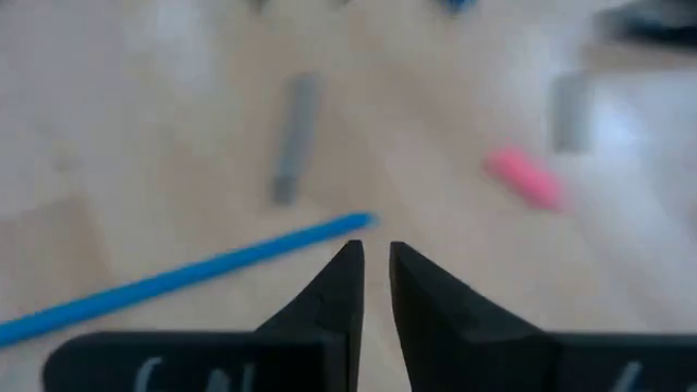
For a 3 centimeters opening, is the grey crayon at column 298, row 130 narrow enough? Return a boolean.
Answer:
true
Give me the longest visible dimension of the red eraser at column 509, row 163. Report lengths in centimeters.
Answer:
It comes to about 5.4 centimeters.
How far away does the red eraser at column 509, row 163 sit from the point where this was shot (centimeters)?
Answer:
Roughly 22.9 centimeters.
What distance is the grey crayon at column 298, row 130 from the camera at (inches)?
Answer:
I'd say 8.0 inches.
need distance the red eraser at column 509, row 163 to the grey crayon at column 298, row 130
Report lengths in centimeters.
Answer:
That's roughly 13.7 centimeters.
